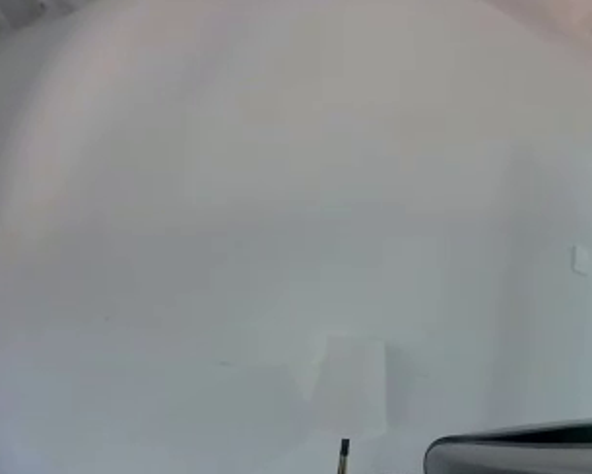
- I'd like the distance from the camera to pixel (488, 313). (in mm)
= 645
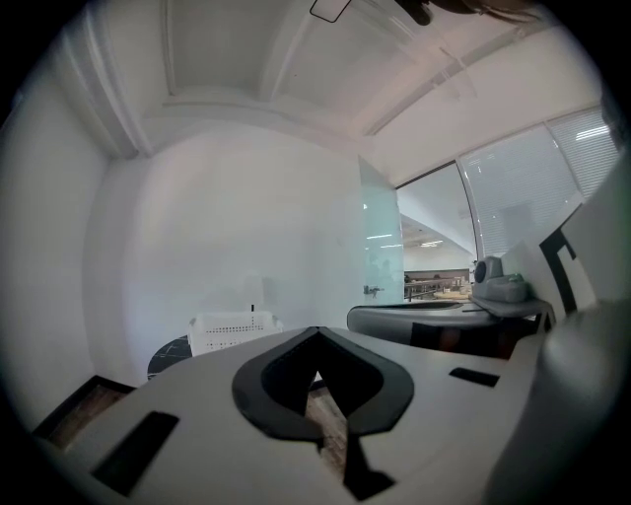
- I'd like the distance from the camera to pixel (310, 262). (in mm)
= 1260
